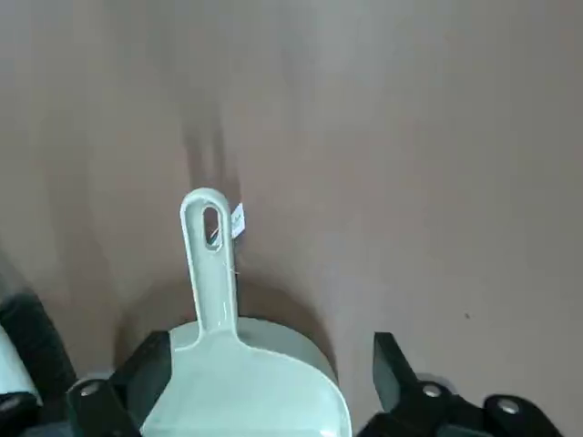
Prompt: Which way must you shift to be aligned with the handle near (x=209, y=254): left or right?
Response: Left

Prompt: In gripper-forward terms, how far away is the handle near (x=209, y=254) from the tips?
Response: 96 mm

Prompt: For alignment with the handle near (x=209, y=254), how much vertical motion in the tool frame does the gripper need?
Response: Up: 17 mm

